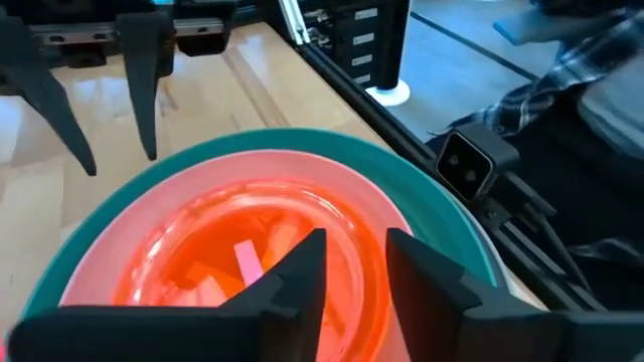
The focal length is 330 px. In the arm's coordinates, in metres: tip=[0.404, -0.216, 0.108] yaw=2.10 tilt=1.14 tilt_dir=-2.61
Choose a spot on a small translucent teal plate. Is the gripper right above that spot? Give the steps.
Small translucent teal plate: at (441, 226)
Where the gripper would land: (347, 332)
Gap right in the picture ≈ 0.063 m
Gap up in the picture ≈ 0.065 m
Picture right, in the arm's axes = (cos(yaw), sin(yaw)) = (cos(2.10), sin(2.10)) = (-0.505, 0.863)
Picture up, in the arm's axes = (-sin(yaw), cos(yaw)) = (-0.863, -0.505)
Move = gap right · picture right + gap up · picture up = 0.063 · (-0.505, 0.863) + 0.065 · (-0.863, -0.505) = (-0.088, 0.022) m
Target = tip + move = (0.404, -0.216) + (-0.088, 0.022) = (0.316, -0.194) m
Length of the move = √((-0.088)² + 0.022²) = 0.091 m
Lined up (within 0.02 m)? 0.091 ≥ 0.02, so no
